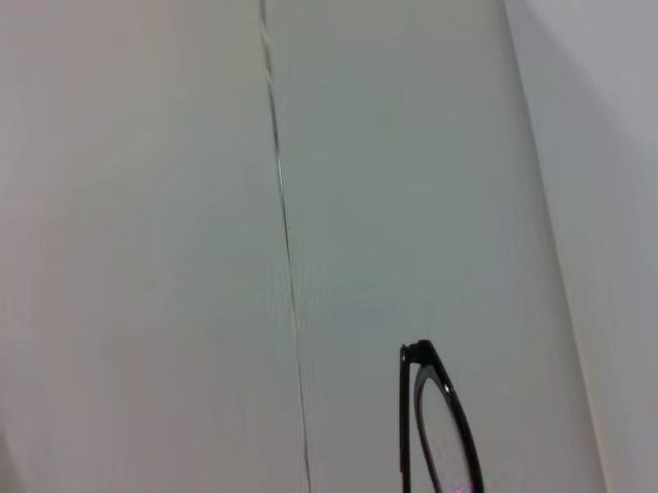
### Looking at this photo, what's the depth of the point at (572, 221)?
70.7 cm

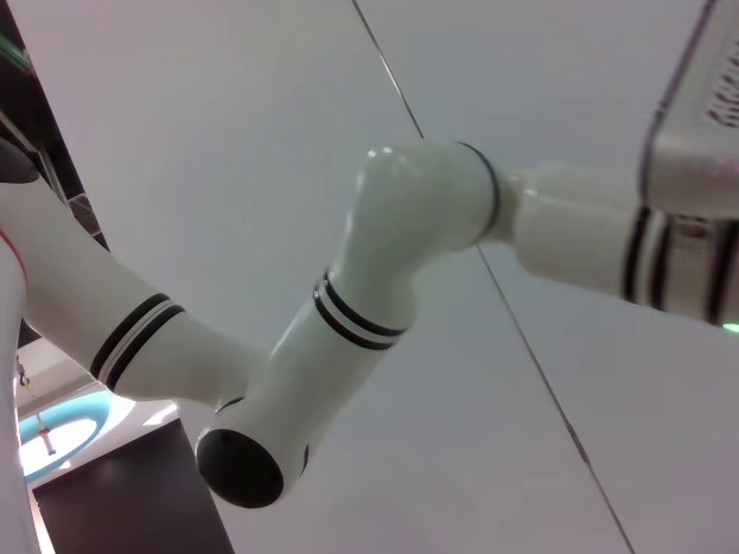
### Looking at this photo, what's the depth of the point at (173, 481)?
414.6 cm

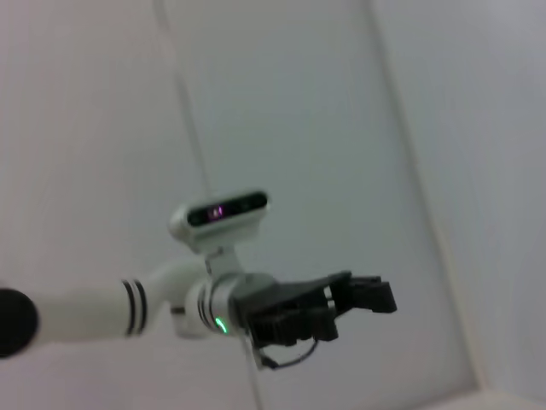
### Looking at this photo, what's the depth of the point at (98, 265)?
76.2 cm

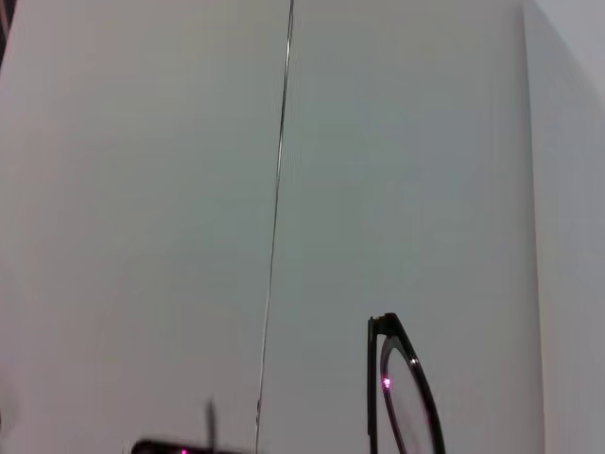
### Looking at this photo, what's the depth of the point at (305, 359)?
71.5 cm

